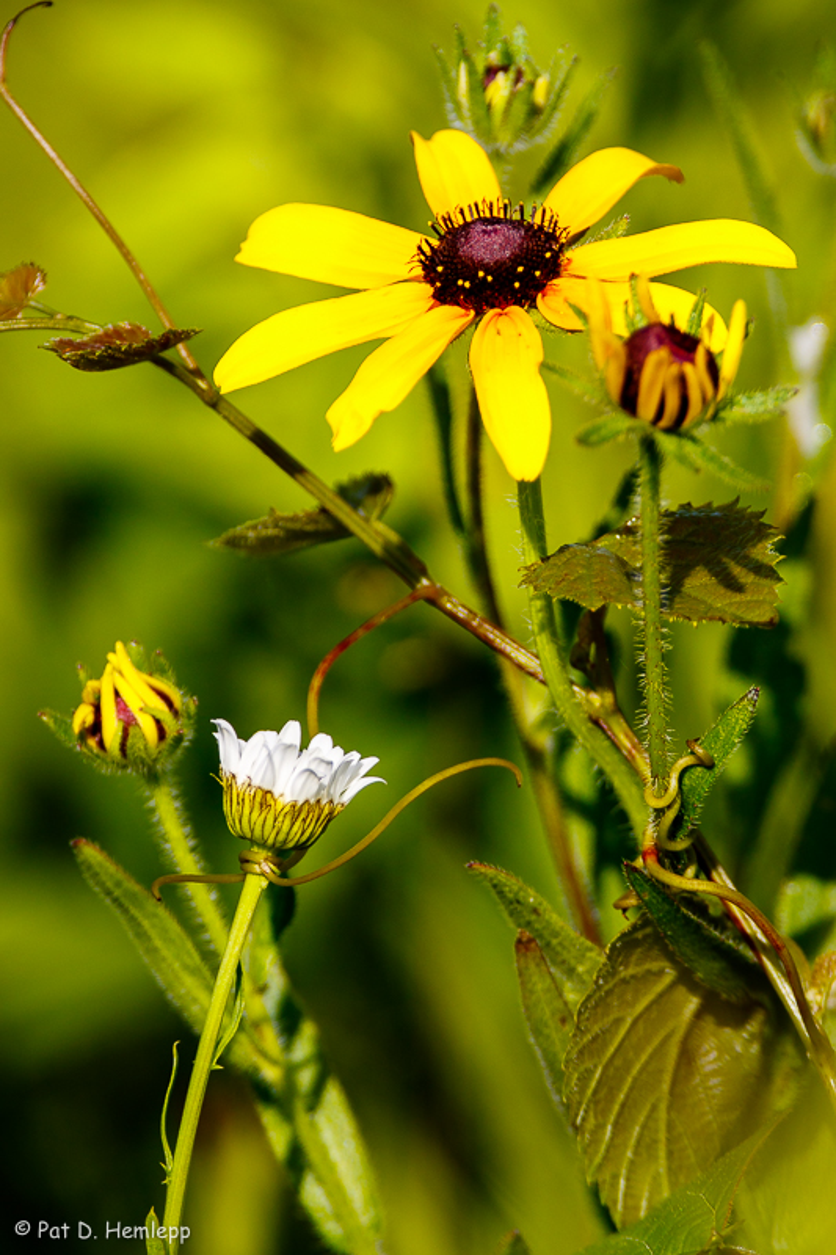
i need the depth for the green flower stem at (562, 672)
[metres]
~0.157 m
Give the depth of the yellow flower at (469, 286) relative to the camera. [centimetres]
~16.5 cm
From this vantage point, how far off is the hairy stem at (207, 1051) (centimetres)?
~14.4 cm
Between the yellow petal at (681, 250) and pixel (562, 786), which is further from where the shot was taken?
pixel (562, 786)
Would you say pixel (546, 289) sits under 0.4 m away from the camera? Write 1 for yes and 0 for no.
1
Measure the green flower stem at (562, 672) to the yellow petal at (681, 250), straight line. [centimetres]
~4.8 cm
